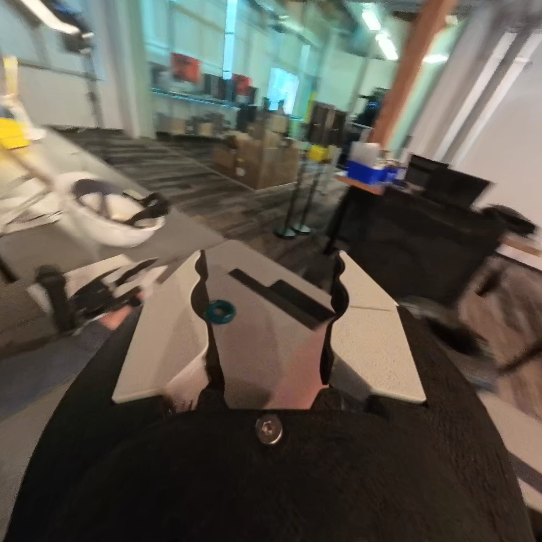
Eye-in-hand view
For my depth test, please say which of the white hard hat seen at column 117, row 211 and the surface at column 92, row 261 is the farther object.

white hard hat seen at column 117, row 211

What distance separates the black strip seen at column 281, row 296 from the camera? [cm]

70

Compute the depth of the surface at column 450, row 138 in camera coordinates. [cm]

329

